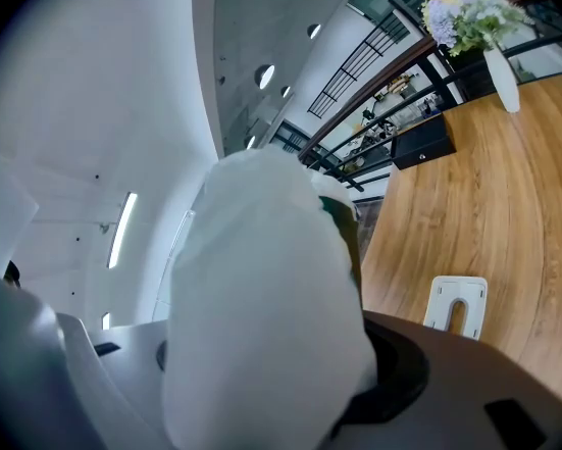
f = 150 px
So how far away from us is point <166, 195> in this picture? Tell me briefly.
It's roughly 3.05 meters from the lens.
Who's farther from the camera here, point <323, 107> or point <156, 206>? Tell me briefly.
I'd go with point <323, 107>.
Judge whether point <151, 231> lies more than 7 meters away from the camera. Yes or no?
no
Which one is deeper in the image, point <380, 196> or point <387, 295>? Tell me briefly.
Point <380, 196>, by depth.
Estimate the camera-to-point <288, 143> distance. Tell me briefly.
Somewhere near 7.36 meters.
